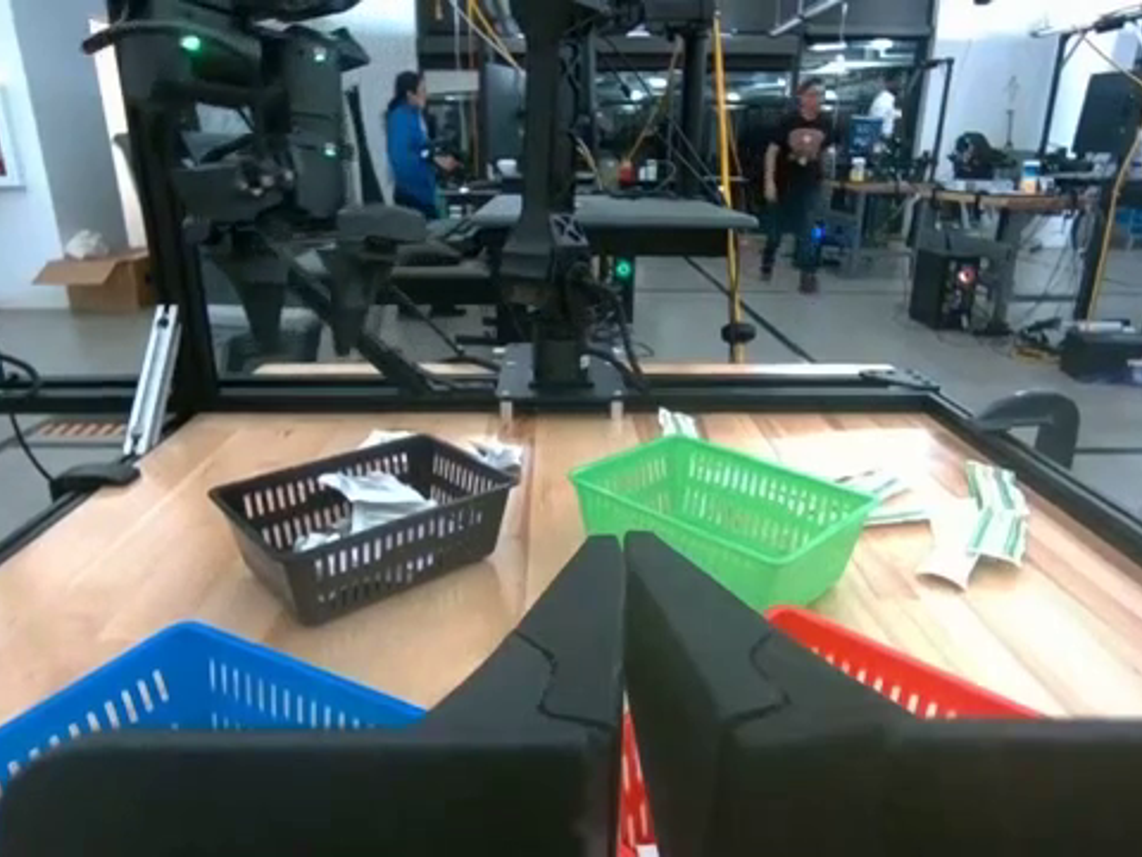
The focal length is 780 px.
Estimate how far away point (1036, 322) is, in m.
3.72
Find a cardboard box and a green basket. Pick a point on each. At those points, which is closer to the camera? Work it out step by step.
Cardboard box: at (108, 282), depth ≈ 399.4 cm
Green basket: at (757, 520), depth ≈ 50.8 cm
Comparison: 50.8 < 399.4
Closer: green basket
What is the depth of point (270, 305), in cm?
56.1
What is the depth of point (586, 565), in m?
0.09
